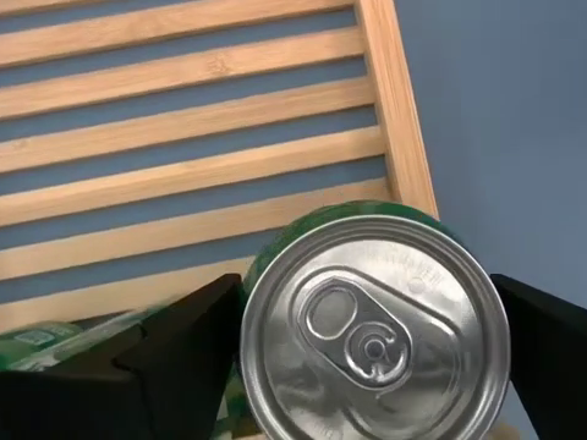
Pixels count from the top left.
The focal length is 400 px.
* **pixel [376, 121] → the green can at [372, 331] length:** 12.9 cm
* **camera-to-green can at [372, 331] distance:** 9.0 cm
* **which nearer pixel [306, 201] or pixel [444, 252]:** Pixel [444, 252]
